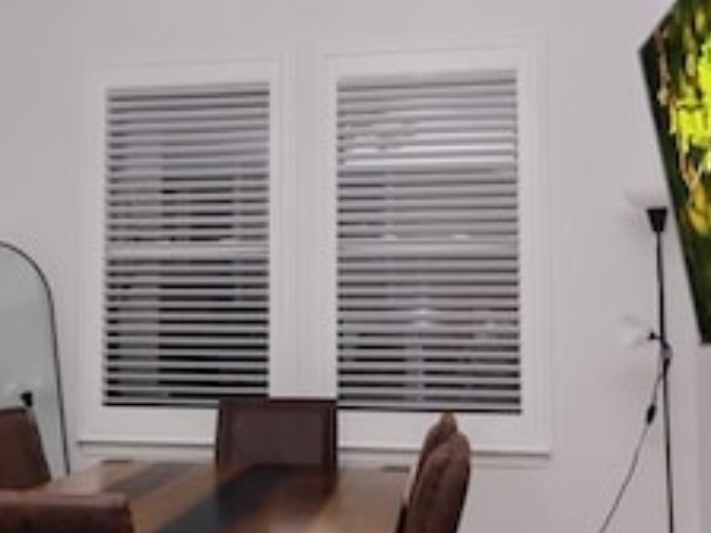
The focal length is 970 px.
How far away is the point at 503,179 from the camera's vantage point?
3.95 meters

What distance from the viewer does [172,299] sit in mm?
4107

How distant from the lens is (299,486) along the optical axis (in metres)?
2.73

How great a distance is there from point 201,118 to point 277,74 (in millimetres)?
385

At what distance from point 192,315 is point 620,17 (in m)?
2.12

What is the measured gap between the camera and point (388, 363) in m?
3.95

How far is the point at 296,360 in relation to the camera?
3988mm

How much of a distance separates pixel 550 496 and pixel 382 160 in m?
1.48

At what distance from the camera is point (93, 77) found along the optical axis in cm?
418

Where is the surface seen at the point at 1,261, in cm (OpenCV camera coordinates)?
(-154, -2, 406)

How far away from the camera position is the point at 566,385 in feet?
12.7

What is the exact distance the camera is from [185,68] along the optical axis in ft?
13.5

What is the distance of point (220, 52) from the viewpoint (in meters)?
4.11

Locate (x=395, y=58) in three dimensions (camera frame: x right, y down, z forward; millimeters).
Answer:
(150, -860, 4014)

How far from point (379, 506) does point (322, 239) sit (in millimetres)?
1709

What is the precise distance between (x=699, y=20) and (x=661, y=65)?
401mm

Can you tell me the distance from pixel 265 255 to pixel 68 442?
1.17 m

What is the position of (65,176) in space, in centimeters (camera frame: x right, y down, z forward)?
(-130, -40, 419)
